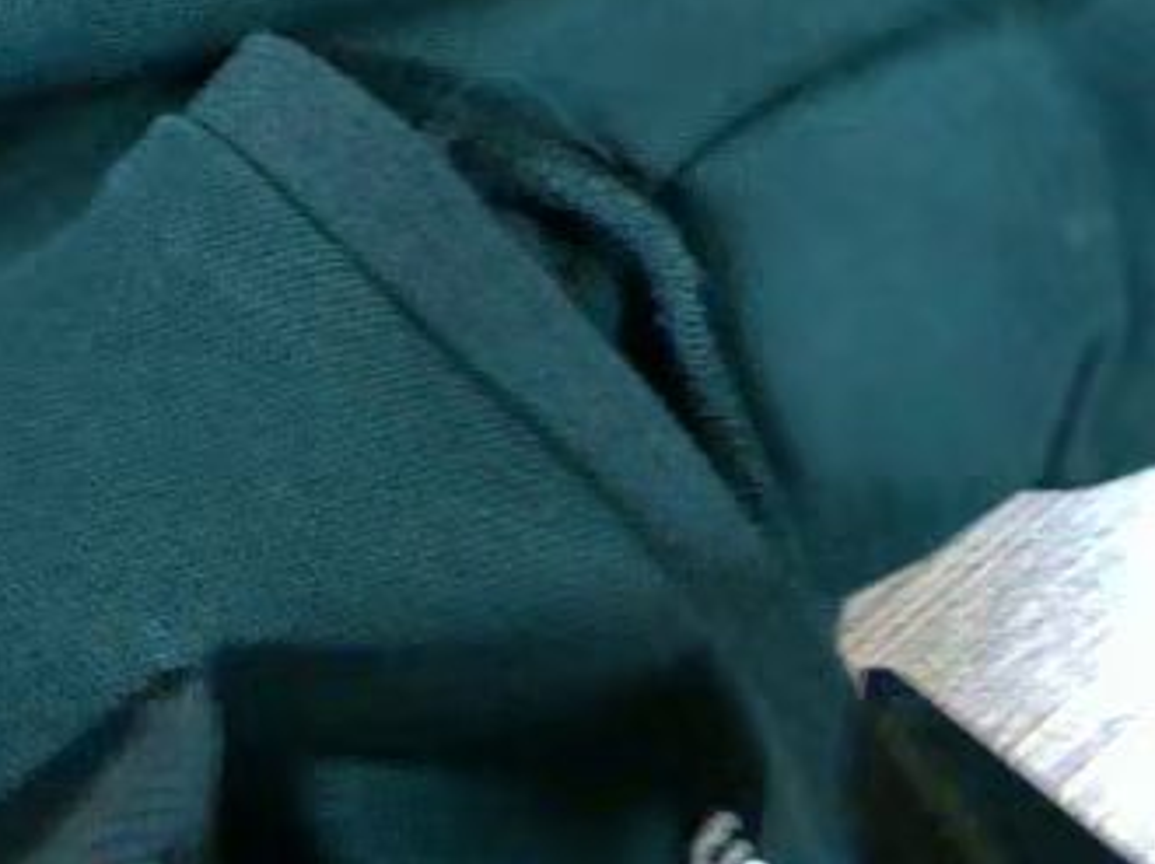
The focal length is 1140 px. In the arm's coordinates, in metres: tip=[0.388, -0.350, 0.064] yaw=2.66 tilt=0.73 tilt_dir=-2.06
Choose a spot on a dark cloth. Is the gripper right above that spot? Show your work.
Dark cloth: at (418, 166)
Where the gripper would land: (529, 718)
Error right in the image ≈ -0.011 m
Error up in the image ≈ 0.051 m
Image right, in the arm's axes = (cos(yaw), sin(yaw)) = (cos(2.66), sin(2.66)) = (-0.886, 0.463)
Image up, in the arm's axes = (-sin(yaw), cos(yaw)) = (-0.463, -0.886)
Move = error right × image right + error up × image up = -0.011 × (-0.886, 0.463) + 0.051 × (-0.463, -0.886) = (-0.014, -0.050) m
New position = tip + move = (0.388, -0.350) + (-0.014, -0.050) = (0.374, -0.400) m
Length of the move = √((-0.014)² + (-0.050)²) = 0.052 m
Lined up (within 0.02 m)? 0.052 ≥ 0.02, so no
